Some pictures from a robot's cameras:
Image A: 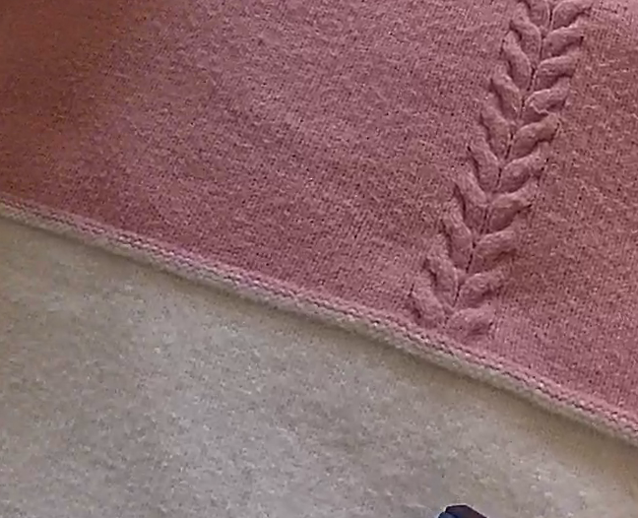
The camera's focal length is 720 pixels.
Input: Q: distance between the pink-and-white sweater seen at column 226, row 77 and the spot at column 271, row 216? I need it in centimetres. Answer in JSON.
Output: {"answer_cm": 4.4}
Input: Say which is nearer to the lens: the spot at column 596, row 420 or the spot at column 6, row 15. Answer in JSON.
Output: {"answer": "spot at column 596, row 420"}
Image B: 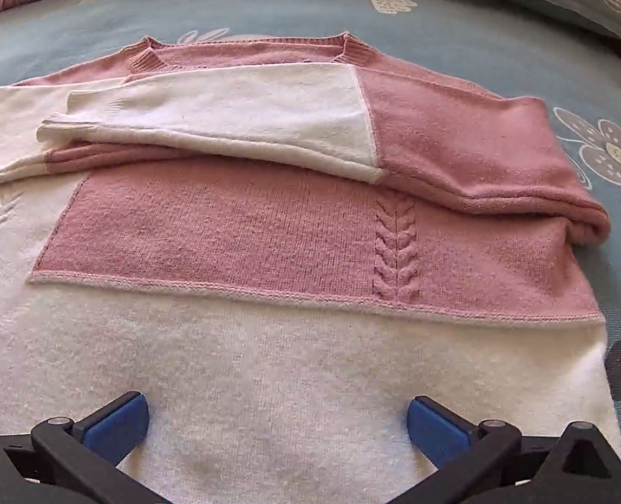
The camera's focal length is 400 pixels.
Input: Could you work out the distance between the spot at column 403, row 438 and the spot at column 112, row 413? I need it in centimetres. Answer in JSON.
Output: {"answer_cm": 10.0}
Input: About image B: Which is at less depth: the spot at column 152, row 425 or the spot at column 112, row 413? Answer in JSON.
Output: {"answer": "spot at column 112, row 413"}
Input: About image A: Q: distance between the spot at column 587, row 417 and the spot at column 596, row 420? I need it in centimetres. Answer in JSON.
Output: {"answer_cm": 0.2}
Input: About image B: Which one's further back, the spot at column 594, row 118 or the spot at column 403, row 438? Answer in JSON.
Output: {"answer": "spot at column 594, row 118"}
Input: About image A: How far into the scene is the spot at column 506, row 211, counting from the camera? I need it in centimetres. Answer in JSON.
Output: {"answer_cm": 17.8}
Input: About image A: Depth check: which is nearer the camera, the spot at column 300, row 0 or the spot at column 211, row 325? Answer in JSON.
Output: {"answer": "spot at column 211, row 325"}
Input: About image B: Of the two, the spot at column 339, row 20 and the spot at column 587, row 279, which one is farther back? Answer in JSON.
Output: {"answer": "spot at column 339, row 20"}
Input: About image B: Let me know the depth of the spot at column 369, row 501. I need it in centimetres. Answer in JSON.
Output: {"answer_cm": 11.7}
